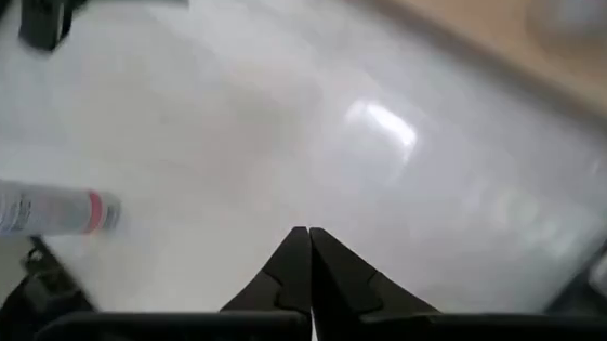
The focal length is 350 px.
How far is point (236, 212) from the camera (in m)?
0.419
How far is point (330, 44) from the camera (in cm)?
41.6
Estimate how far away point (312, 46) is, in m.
0.424
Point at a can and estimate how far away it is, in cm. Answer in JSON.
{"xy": [3, 207], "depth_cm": 33.3}
